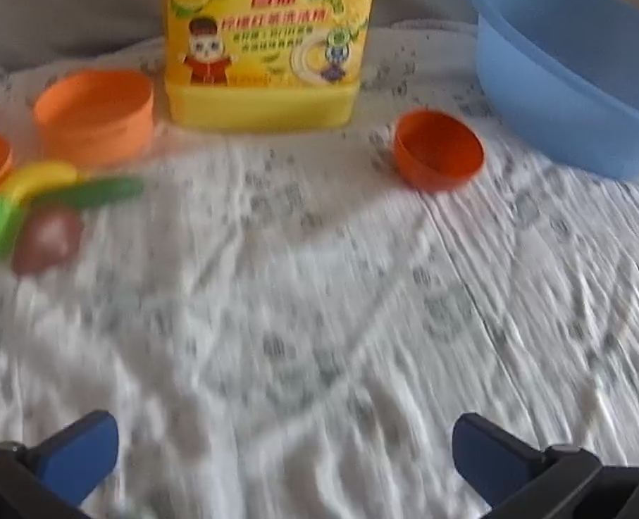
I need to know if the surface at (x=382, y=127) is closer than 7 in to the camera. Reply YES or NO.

NO

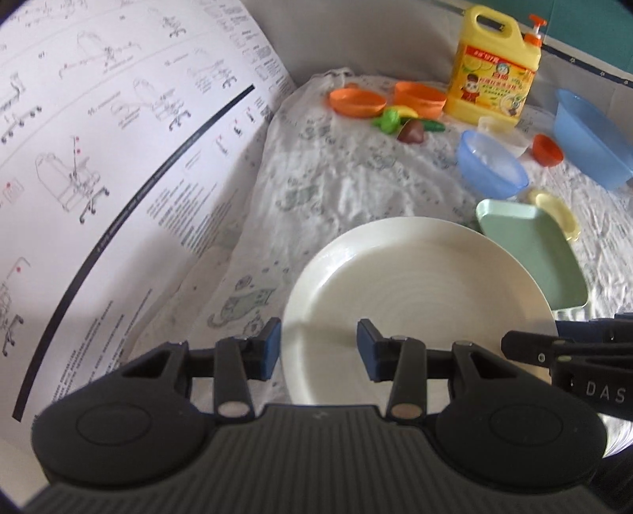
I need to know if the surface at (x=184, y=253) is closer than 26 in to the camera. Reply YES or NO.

YES

